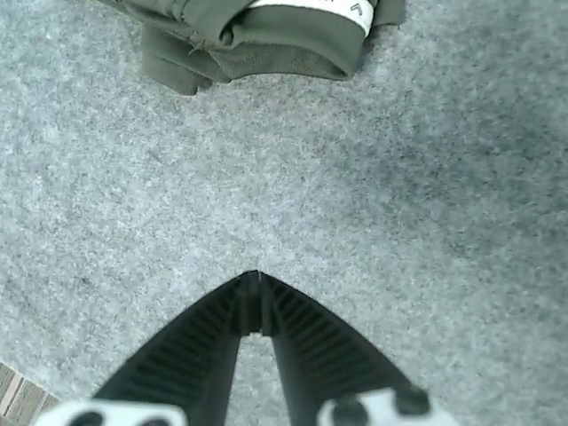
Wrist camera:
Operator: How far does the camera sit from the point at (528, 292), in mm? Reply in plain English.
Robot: The range from the camera to the point at (528, 292) is 191 millimetres.
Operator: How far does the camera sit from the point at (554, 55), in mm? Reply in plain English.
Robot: The range from the camera to the point at (554, 55) is 169 millimetres.
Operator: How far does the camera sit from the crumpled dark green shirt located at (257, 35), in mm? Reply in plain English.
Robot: The range from the camera to the crumpled dark green shirt located at (257, 35) is 146 millimetres.
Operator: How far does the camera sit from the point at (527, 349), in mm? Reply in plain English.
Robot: The range from the camera to the point at (527, 349) is 197 millimetres.
